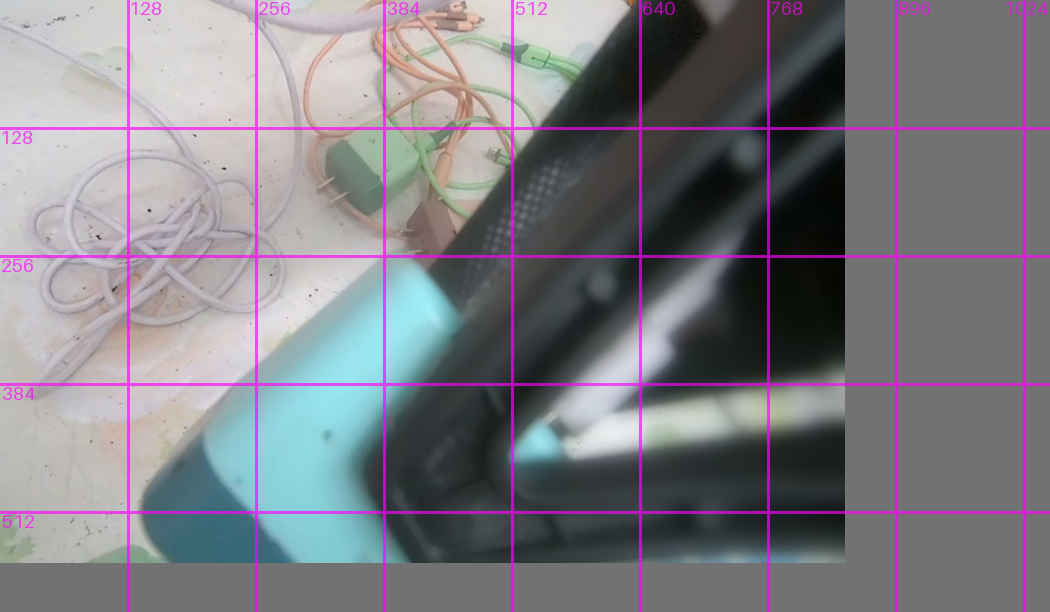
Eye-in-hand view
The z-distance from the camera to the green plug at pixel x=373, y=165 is 0.315m.
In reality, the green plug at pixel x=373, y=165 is 0.051m wide.
